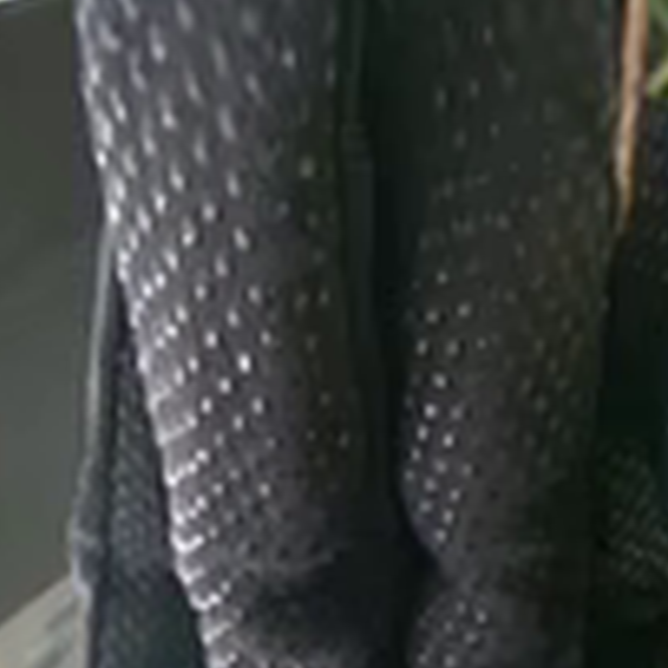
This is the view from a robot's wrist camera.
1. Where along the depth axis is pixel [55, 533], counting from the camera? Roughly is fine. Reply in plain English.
The depth of pixel [55, 533] is 85 cm.
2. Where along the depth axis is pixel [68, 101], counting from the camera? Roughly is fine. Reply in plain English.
The depth of pixel [68, 101] is 87 cm.
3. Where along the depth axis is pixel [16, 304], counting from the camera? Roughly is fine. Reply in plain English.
The depth of pixel [16, 304] is 83 cm.
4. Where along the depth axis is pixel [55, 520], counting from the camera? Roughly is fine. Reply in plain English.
The depth of pixel [55, 520] is 85 cm.
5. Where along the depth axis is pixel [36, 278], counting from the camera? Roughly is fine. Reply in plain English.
The depth of pixel [36, 278] is 84 cm.
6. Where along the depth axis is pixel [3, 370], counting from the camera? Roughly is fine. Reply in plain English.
The depth of pixel [3, 370] is 82 cm.
